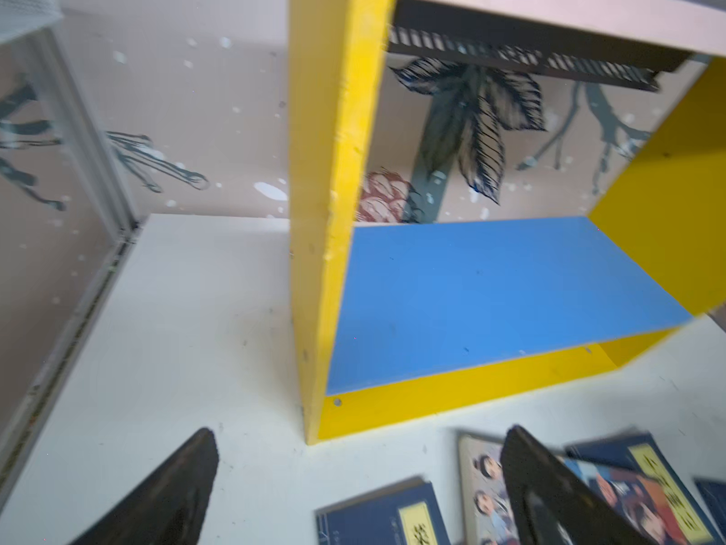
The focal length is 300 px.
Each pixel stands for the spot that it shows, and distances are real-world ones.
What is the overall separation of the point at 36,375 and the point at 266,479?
354mm

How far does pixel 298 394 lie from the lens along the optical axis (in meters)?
0.406

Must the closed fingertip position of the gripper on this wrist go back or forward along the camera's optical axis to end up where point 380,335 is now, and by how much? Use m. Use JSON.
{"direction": "forward", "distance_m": 0.221}

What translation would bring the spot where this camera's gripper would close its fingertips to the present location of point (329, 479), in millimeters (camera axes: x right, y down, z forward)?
(-36, 171, 257)

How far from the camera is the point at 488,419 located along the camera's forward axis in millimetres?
428

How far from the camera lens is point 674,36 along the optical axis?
0.384 feet

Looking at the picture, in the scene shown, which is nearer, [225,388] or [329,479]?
[329,479]

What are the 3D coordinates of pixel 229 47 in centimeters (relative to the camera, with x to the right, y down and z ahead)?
(-19.4, -30.4, 43.4)

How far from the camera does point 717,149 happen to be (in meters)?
0.375

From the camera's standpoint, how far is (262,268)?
0.533 metres

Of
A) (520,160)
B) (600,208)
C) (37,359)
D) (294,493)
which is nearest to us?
(294,493)

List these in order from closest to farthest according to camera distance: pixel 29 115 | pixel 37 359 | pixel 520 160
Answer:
pixel 29 115 → pixel 37 359 → pixel 520 160

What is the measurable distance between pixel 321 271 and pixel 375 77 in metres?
0.097

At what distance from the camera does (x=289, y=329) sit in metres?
0.465

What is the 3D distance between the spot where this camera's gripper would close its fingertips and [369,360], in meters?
0.204

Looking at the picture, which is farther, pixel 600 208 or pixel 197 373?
pixel 600 208

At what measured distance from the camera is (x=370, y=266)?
14.82 inches

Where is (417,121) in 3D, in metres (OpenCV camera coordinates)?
(0.098, -0.258, 0.557)

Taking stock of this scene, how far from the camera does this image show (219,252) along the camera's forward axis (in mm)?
542

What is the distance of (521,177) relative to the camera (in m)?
0.672

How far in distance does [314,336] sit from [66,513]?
31.8 centimetres

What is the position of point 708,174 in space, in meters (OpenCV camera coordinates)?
(0.427, -0.113, 0.383)

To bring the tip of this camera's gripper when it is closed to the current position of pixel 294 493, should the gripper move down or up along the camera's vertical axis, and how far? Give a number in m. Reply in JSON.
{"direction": "down", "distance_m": 0.177}

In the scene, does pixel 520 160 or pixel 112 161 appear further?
pixel 520 160

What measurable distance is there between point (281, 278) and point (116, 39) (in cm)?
38.3

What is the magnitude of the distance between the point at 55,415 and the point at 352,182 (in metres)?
0.452

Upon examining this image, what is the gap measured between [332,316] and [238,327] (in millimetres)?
314
